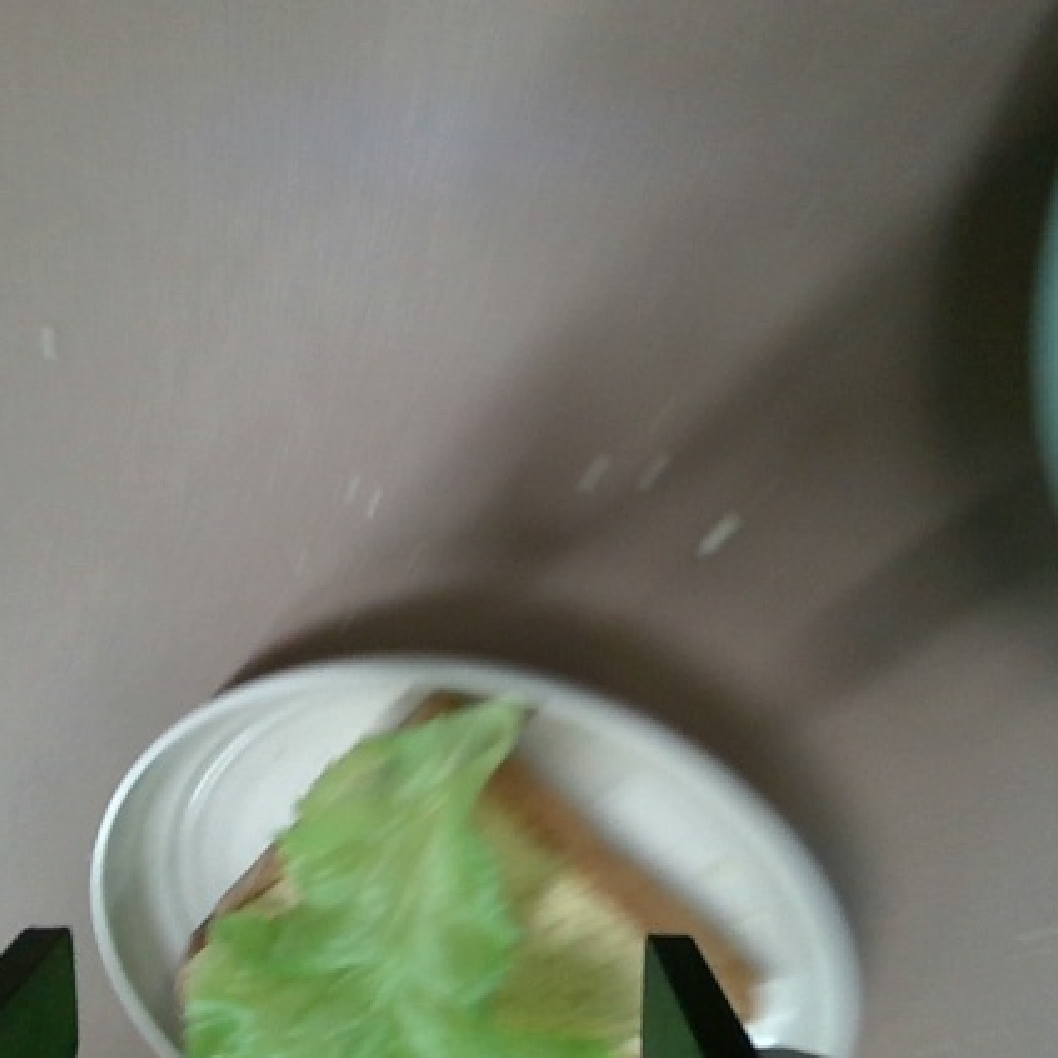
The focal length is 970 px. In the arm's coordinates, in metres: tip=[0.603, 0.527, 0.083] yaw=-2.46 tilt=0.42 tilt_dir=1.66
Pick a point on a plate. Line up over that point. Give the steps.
Plate: pixel (188, 799)
Spot straight below the gripper: (458, 727)
Error right in the image: about -0.076 m
Error up in the image: about -0.039 m
Image right, in the arm's axes = (cos(yaw), sin(yaw)) = (cos(-2.46), sin(-2.46)) = (-0.777, -0.630)
Image up, in the arm's axes = (-sin(yaw), cos(yaw)) = (0.630, -0.777)
Move = error right * image right + error up * image up = -0.076 * (-0.777, -0.630) + (-0.039) * (0.630, -0.777) = (0.034, 0.078) m
Goal = tip + move = (0.603, 0.527) + (0.034, 0.078) = (0.637, 0.605) m
Length of the move = sqrt(0.034^2 + 0.078^2) = 0.085 m
Lined up before moving (within 0.02 m)? 0.085 >= 0.02, so no
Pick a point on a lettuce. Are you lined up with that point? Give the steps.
Lettuce: pixel (401, 1001)
Spot straight below the gripper: (458, 727)
Error right in the image: about -0.011 m
Error up in the image: about -0.076 m
Image right, in the arm's axes = (cos(yaw), sin(yaw)) = (cos(-2.46), sin(-2.46)) = (-0.777, -0.630)
Image up, in the arm's axes = (-sin(yaw), cos(yaw)) = (0.630, -0.777)
Move = error right * image right + error up * image up = -0.011 * (-0.777, -0.630) + (-0.076) * (0.630, -0.777) = (-0.039, 0.066) m
Goal = tip + move = (0.603, 0.527) + (-0.039, 0.066) = (0.564, 0.593) m
Length of the move = sqrt((-0.039)^2 + 0.066^2) = 0.077 m
Lined up (within 0.02 m)? 0.077 >= 0.02, so no
